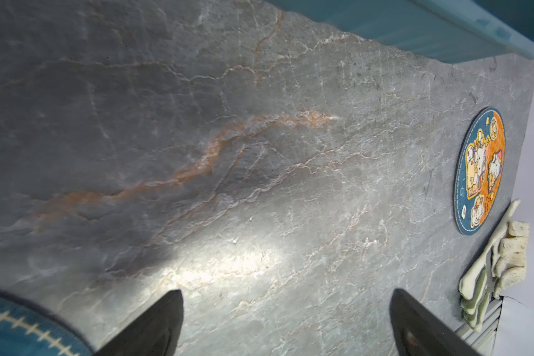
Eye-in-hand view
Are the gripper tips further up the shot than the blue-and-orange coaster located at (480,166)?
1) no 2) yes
1)

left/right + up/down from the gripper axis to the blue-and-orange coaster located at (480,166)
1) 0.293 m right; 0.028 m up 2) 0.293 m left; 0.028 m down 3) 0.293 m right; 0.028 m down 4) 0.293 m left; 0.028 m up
3)

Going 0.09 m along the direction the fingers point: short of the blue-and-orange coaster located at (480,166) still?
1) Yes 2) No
1)

